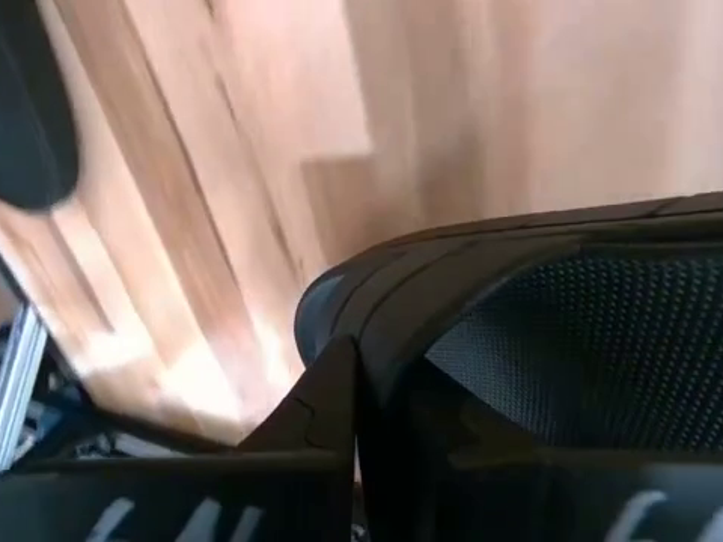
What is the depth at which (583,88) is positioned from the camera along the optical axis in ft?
0.462

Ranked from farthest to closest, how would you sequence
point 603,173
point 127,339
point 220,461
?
point 127,339 > point 603,173 > point 220,461

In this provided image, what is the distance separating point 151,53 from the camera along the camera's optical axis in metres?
0.193

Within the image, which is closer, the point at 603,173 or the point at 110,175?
the point at 603,173

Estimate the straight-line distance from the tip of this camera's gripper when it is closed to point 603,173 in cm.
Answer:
9.4

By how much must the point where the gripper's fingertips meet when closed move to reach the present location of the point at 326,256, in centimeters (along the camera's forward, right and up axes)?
(10.5, -1.8, 2.5)

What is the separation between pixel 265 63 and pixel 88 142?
123 millimetres

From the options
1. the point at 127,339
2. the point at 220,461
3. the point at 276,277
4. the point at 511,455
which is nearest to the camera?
the point at 220,461

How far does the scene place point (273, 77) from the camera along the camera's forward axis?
177mm

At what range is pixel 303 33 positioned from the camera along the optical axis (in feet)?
0.538

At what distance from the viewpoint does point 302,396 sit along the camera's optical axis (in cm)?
7.4

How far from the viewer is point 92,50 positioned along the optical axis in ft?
0.673

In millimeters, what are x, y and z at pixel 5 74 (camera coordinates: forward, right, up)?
(189, -147, 81)

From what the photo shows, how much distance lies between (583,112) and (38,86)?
21.7 cm

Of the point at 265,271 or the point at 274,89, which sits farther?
the point at 265,271

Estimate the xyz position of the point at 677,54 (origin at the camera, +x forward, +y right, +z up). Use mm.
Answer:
(129, 79, 55)

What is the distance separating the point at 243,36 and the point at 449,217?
99 mm

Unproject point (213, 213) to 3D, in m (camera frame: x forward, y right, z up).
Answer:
(0.229, -0.071, 0.028)

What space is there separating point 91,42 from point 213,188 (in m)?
0.081

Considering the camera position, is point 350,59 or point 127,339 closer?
point 350,59

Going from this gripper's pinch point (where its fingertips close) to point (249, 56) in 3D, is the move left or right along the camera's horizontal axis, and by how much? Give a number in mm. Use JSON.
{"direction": "left", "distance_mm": 43}

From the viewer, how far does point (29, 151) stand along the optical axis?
0.714 ft

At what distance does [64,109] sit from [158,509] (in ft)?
0.799

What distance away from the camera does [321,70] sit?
6.64 inches

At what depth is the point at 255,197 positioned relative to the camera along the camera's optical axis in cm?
21.3

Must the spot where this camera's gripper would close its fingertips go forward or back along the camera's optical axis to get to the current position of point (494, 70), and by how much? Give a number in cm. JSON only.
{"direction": "forward", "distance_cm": 3.7}

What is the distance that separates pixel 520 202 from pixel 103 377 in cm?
36.6
